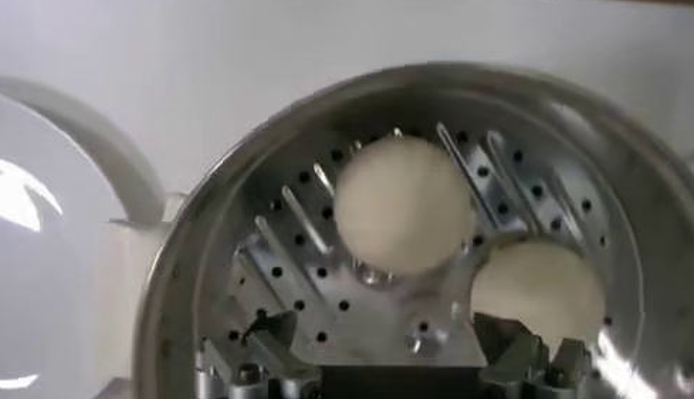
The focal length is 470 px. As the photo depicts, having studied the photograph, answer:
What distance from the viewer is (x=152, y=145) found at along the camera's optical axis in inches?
16.67

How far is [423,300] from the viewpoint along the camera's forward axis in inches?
11.46

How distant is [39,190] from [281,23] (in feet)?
0.844

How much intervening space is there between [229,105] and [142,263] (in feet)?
0.702

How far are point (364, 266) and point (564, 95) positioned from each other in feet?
0.482

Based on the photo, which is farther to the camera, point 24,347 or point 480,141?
point 24,347

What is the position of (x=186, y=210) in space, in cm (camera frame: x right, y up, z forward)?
(-6.8, -0.5, 20.3)

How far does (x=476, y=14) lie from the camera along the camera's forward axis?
41.3cm

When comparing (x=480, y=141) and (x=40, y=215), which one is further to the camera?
(x=40, y=215)

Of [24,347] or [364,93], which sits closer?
[364,93]

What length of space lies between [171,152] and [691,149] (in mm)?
483

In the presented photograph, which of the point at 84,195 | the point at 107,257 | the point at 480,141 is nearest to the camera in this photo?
the point at 107,257

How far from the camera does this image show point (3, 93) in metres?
0.415

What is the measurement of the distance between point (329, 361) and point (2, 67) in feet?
1.225

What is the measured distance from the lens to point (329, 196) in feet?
0.920

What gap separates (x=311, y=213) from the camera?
0.282 metres

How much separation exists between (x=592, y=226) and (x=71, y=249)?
0.425 metres

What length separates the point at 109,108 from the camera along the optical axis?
1.373 feet

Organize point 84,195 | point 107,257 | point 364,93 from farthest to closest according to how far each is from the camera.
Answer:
point 84,195, point 107,257, point 364,93

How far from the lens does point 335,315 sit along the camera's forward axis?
29.2 cm

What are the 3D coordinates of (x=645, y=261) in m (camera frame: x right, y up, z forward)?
(0.182, -0.038, 0.277)

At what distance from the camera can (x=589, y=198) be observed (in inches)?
11.07

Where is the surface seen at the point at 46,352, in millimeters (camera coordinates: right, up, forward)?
(-280, -143, 441)
